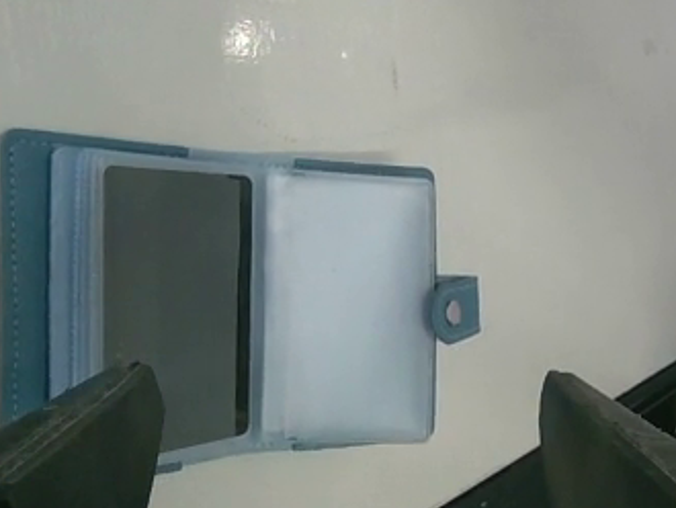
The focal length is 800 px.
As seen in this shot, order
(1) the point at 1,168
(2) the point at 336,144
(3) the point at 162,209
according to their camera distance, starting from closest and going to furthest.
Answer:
(1) the point at 1,168 < (3) the point at 162,209 < (2) the point at 336,144

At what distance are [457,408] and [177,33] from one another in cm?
20.6

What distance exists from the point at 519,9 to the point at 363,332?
18.7 cm

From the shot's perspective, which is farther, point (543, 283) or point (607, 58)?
point (607, 58)

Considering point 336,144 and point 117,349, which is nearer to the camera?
point 117,349

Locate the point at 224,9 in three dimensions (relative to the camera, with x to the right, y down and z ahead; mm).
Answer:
(-38, -80, 267)

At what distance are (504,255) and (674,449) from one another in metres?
0.290

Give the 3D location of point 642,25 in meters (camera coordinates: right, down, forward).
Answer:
(0.182, -0.137, 0.473)

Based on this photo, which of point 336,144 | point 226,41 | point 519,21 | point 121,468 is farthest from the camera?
point 519,21

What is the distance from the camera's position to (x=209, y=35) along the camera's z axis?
263mm

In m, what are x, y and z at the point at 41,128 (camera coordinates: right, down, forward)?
(-0.083, -0.035, 0.227)

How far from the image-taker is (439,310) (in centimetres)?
28.5

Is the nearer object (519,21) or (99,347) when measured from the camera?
(99,347)

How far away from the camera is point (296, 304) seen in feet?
0.902

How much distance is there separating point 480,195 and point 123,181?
18.5 cm

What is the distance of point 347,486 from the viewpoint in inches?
12.41

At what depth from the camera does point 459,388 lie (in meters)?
0.364

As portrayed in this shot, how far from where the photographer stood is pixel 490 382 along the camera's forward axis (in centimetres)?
38.1

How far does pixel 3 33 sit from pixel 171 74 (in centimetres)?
5.2

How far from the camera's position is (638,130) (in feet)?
1.560

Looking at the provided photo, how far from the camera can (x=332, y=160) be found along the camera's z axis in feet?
0.992

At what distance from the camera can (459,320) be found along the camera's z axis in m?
0.293
